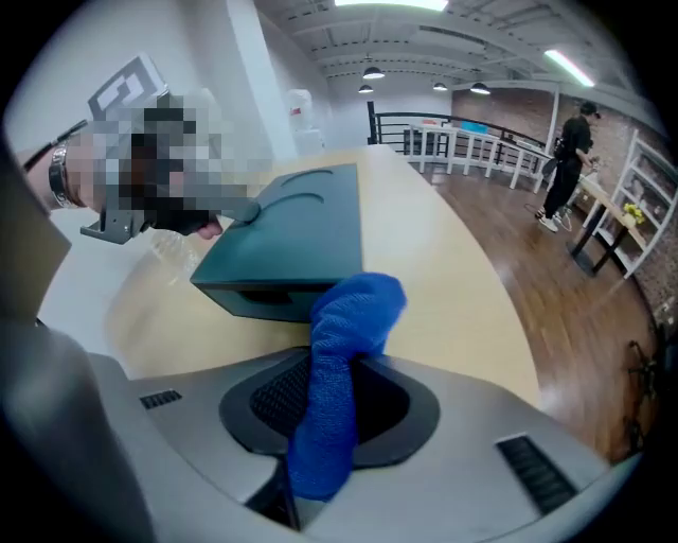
distance from the surface at 337,158 to the blue cloth seen at 341,339	663 mm
d_depth(the surface at 334,154, the surface at 303,199)	458 mm
depth to the blue cloth seen at 341,339	91 mm
depth at the surface at 378,246	189 mm
farther from viewpoint the surface at 283,340 vs the surface at 337,158	The surface at 337,158
range the surface at 303,199 to the surface at 378,246	103 mm
depth of the surface at 371,291	99 mm
sensor-to-surface at 288,317 distance	135 mm
